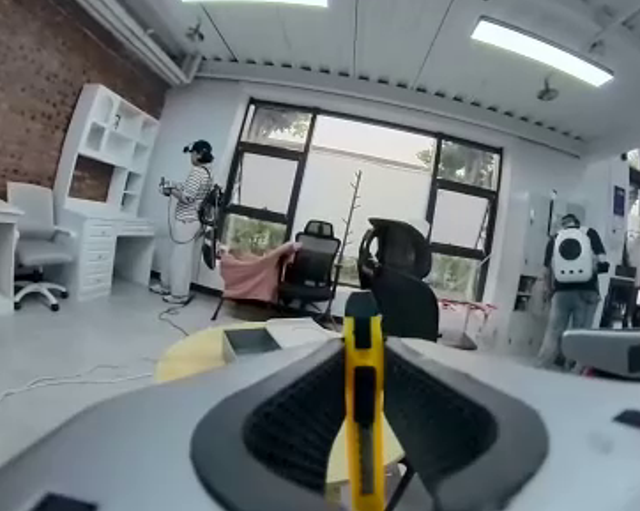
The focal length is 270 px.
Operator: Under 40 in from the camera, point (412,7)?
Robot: Nope
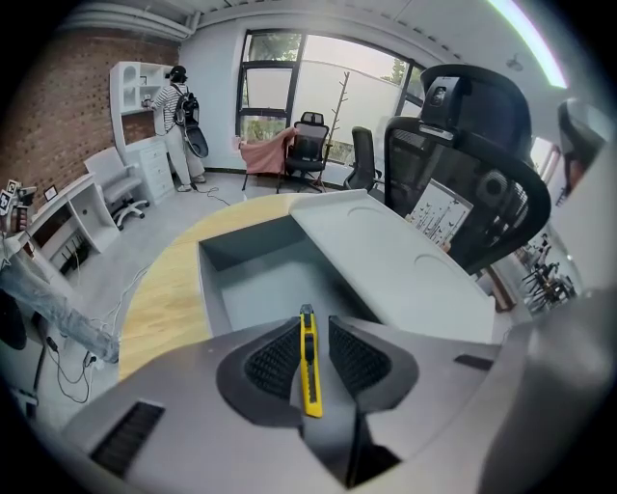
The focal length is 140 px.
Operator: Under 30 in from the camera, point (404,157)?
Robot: Yep
